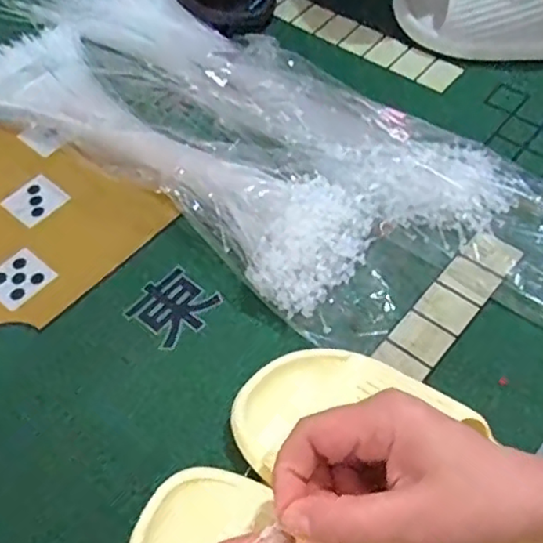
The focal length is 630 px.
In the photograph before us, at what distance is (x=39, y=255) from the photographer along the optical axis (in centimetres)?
52.5

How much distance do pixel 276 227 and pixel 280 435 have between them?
15.2cm

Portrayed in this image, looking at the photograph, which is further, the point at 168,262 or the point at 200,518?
the point at 168,262

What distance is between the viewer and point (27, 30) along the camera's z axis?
679 mm

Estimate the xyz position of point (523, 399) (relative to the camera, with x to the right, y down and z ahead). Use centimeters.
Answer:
(16.7, 8.5, 40.1)

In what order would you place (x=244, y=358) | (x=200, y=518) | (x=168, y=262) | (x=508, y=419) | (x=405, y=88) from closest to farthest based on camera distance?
1. (x=200, y=518)
2. (x=508, y=419)
3. (x=244, y=358)
4. (x=168, y=262)
5. (x=405, y=88)

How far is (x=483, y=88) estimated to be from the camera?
562 mm

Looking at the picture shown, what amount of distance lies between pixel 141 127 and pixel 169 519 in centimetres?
33.3

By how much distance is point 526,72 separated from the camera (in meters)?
0.56

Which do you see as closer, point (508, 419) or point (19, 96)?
point (508, 419)

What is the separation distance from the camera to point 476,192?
478mm

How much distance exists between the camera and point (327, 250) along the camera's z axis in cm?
45.9

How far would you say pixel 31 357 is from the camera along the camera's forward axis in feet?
1.53

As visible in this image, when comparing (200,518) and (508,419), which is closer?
(200,518)

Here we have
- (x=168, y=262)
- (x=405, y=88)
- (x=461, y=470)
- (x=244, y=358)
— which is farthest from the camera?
(x=405, y=88)

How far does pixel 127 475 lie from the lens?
1.318 feet

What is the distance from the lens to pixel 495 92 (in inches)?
21.97

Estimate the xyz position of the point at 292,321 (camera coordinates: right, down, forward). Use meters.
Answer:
(0.016, 0.036, 0.452)

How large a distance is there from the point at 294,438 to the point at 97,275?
0.913 feet

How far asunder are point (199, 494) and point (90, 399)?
0.382ft

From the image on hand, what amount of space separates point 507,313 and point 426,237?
84mm

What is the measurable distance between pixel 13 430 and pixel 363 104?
36.6 cm

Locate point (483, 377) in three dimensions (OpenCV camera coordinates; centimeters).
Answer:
(14.4, 7.2, 41.2)
